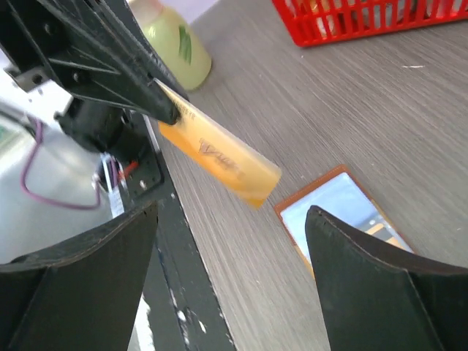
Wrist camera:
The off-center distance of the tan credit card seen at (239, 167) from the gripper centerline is 0.5 cm right.
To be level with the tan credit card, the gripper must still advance 2.2 cm.
